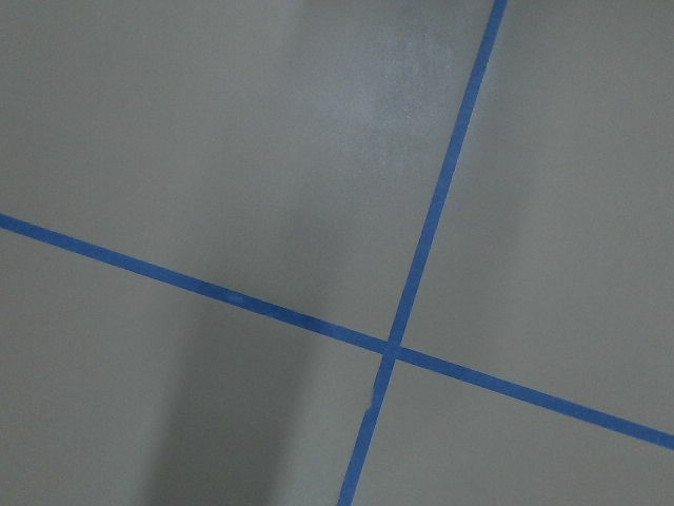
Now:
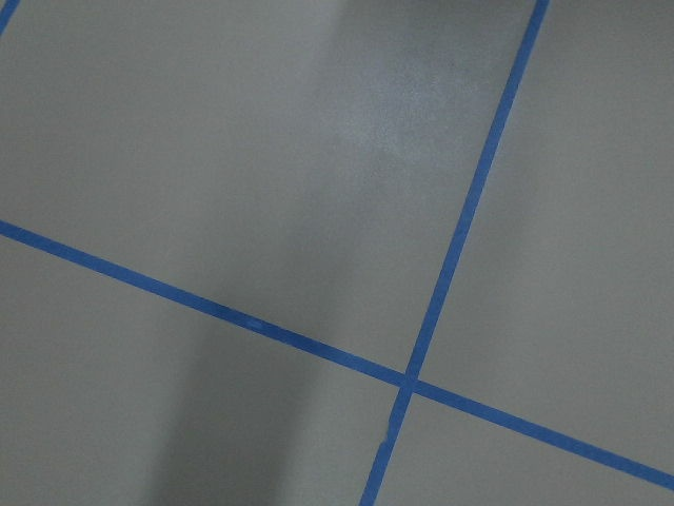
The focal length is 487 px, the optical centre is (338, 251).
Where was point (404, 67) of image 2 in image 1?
[376, 36]
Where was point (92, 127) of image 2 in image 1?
[64, 109]
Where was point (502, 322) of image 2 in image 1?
[483, 285]
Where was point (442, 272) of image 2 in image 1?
[421, 239]
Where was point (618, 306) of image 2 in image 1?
[598, 265]
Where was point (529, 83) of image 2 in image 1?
[502, 46]
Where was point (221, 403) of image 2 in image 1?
[207, 377]
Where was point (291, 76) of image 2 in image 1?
[262, 49]
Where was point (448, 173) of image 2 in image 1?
[423, 140]
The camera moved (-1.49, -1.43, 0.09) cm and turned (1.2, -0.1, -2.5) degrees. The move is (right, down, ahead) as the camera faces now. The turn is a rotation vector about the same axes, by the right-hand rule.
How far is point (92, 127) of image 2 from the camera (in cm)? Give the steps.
Match in image 1: (64, 109)
Lens distortion: small
With the camera's turn undone = (64, 109) rotated by (-1.2, 0.1, 2.5) degrees = (73, 108)
Disparity in x = 73 - 92 = -19 px
Pixels from centre = 73 - 338 = -265 px
Depth = (focal length * move right - pixels from centre * move ahead) / disparity = (487 * (-1.49) - (-265) * 0.09) / (-19) = (-725.63 - (-23.85)) / (-19) = -701.78 / (-19) = 36.9 cm
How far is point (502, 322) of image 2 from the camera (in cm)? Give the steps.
Match in image 1: (483, 285)
Lens distortion: small
With the camera's turn undone = (483, 285) rotated by (-1.2, 0.1, 2.5) degrees = (482, 302)
Disparity in x = 482 - 502 = -20 px
Pixels from centre = 482 - 338 = 144 px
Depth = (focal length * move right - pixels from centre * move ahead) / disparity = (487 * (-1.49) - 144 * 0.09) / (-20) = (-725.63 - 12.96) / (-20) = -738.59 / (-20) = 36.9 cm
